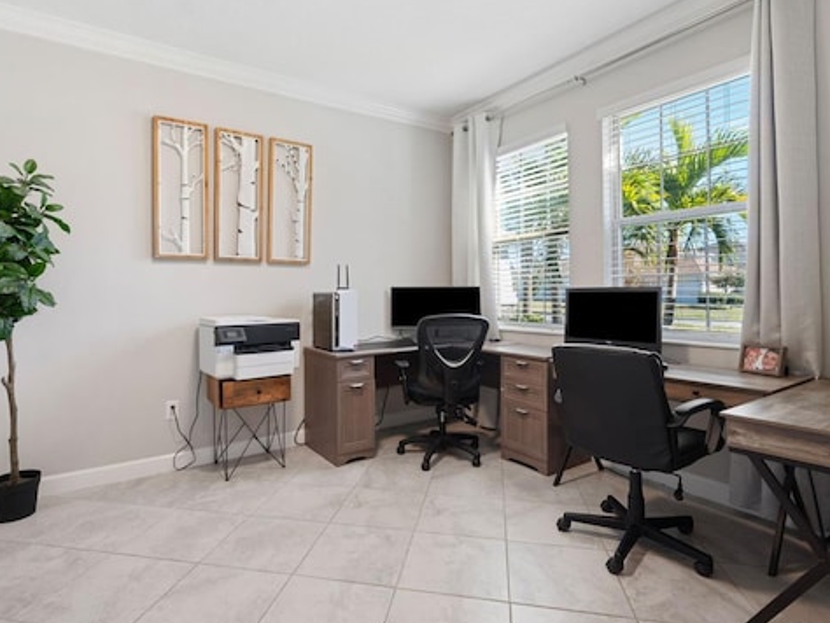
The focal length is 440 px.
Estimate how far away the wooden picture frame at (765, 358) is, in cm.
224.2
